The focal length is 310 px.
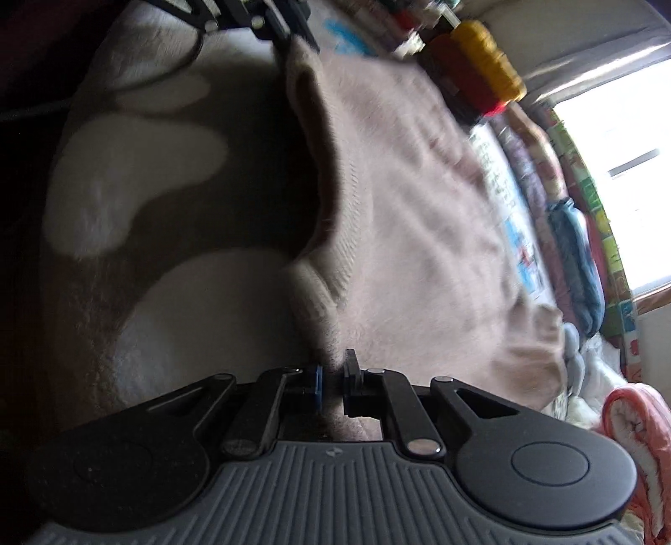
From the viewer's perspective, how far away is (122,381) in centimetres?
9.4

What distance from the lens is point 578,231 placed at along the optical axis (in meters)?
0.987

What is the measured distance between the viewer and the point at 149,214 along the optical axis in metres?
0.121

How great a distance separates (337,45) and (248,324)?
379 millimetres

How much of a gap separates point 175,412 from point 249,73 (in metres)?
0.232

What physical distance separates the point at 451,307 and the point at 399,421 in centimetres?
21.4

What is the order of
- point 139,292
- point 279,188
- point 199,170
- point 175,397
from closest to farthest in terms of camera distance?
1. point 175,397
2. point 139,292
3. point 199,170
4. point 279,188

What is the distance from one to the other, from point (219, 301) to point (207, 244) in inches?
1.11

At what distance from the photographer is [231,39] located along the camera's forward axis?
0.635 feet

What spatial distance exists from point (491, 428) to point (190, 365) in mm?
111

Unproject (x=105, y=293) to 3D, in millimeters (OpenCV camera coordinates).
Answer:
(-90, 4, 99)

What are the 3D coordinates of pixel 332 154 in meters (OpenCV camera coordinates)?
(0.000, -0.065, 0.147)

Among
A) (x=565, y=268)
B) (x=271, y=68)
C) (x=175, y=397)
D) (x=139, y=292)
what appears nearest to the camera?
(x=175, y=397)

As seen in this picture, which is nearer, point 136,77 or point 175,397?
point 175,397

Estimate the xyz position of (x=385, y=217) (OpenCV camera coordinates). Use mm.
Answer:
(41, -51, 234)

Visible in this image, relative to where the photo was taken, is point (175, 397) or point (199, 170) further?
point (199, 170)

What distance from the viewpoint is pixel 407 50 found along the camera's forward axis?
501 mm

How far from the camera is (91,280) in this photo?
0.315 feet

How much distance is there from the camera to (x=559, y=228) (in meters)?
1.026

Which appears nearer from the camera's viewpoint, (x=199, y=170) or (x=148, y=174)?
(x=148, y=174)

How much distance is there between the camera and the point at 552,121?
1.266 metres

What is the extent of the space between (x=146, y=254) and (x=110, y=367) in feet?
0.166

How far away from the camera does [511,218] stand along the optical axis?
690mm
